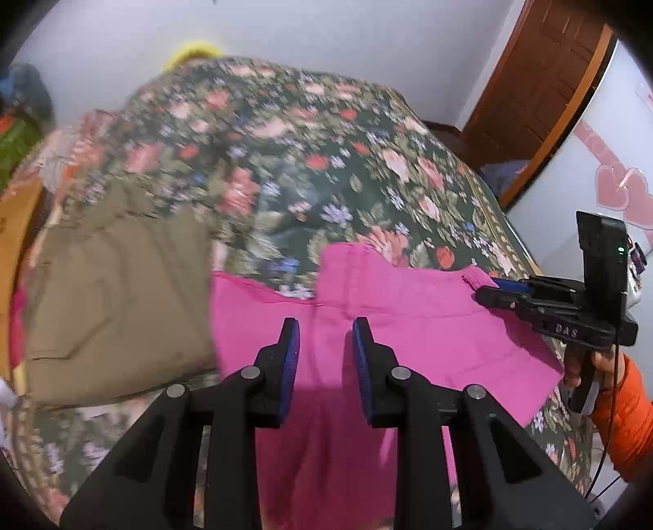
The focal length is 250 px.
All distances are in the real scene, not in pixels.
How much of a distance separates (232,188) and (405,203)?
18.4cm

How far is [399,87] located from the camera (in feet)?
4.600

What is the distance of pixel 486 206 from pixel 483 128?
1974 millimetres

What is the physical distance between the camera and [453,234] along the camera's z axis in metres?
0.282

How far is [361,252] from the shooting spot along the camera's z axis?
0.183 meters

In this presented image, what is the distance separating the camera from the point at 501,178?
1335mm

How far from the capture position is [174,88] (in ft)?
1.097

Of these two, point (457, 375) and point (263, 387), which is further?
point (457, 375)

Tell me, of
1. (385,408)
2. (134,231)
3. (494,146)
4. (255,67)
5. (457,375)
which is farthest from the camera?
(494,146)

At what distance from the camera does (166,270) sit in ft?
0.563

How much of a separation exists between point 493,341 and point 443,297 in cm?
6.1

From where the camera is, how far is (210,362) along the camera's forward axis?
0.508 ft

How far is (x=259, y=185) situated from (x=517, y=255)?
0.392 meters

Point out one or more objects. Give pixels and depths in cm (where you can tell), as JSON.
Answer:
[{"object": "wooden door", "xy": [543, 81]}, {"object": "pink pants", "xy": [409, 326]}, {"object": "floral bedspread", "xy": [306, 163], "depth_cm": 24.2}]

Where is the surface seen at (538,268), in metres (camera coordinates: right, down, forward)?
(0.381, 0.011, 0.335)

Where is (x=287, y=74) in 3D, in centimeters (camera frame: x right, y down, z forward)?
(-8.5, -40.1, 41.9)

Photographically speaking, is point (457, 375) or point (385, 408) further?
point (457, 375)

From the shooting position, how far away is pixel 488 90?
1.401 m
